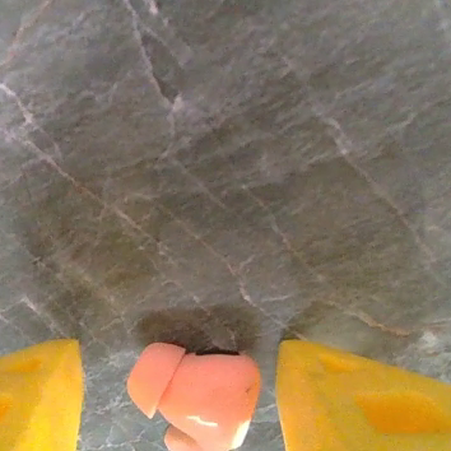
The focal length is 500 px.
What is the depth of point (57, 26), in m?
0.066
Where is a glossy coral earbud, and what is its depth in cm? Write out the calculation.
Pixel: (198, 400)
Endpoints: (128, 395), (253, 413)
Apparent size = sqrt((253 - 128)^2 + (413 - 395)^2) = 126 px
Physical size: about 2.3 cm
Depth = focal length * physical size / apparent size = 500 * 2.3 / 126 = 9.1 cm
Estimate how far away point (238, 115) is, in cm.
6.9
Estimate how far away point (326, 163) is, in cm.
7.1
